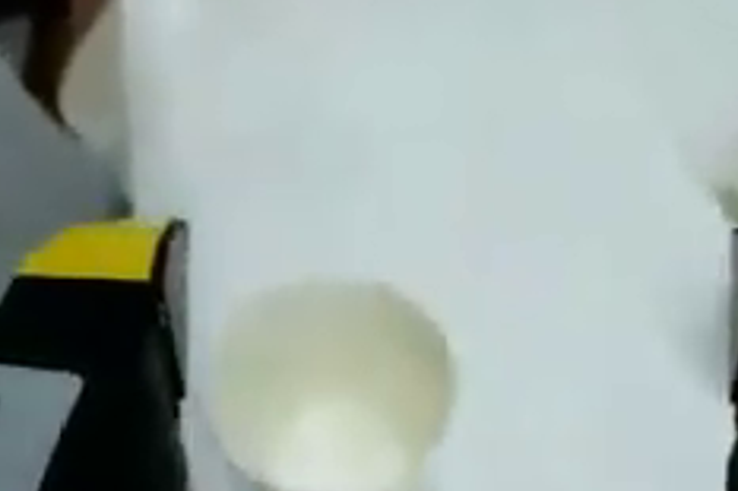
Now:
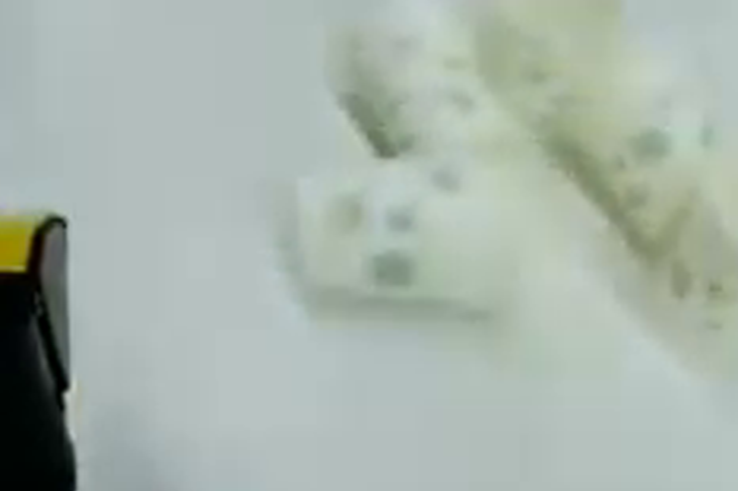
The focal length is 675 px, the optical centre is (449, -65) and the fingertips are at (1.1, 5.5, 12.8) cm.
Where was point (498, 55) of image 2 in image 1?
out of view
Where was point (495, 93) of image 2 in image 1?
out of view
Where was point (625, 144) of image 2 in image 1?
out of view
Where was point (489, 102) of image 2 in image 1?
out of view
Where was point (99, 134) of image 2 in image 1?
[468, 242]
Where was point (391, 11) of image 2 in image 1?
out of view
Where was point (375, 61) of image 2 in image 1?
out of view
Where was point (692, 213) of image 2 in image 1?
out of view
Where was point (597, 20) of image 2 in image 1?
out of view
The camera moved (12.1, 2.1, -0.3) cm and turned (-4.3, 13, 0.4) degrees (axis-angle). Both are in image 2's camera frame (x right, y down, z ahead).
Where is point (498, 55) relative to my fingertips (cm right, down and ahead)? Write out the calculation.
Match in image 1: out of view, so can't triangulate
Depth ~ 32.6 cm
Right of the camera = (x - centre x) * depth / focal length = (498 - 449) * 32.6 / 675 = 2.4 cm
Down from the camera = (y - centre y) * depth / focal length = (55 - (-65)) * 32.6 / 675 = 5.8 cm
From the fingertips = (right, down, depth) - fingertips = (2.4, 5.8, 32.6) - (1.1, 5.5, 12.8) = (1.3, 0.3, 19.8) cm
Between the fingers? no
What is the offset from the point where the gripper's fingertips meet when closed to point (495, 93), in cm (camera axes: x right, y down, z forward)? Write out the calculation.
Match in image 1: out of view, so can't triangulate
Depth ~ 31.2 cm
Right of the camera ~ 2.2 cm
Down from the camera ~ 7.5 cm
From the fingertips = (right, down, depth) - fingertips = (2.2, 7.5, 31.2) - (1.1, 5.5, 12.8) = (1.1, 2.0, 18.4) cm
Between the fingers? no
